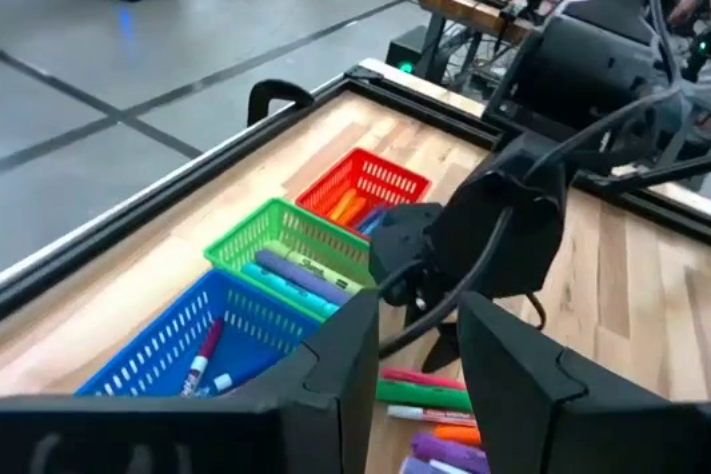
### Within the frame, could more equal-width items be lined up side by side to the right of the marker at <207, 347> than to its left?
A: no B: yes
B

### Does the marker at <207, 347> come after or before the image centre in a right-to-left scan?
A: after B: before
A

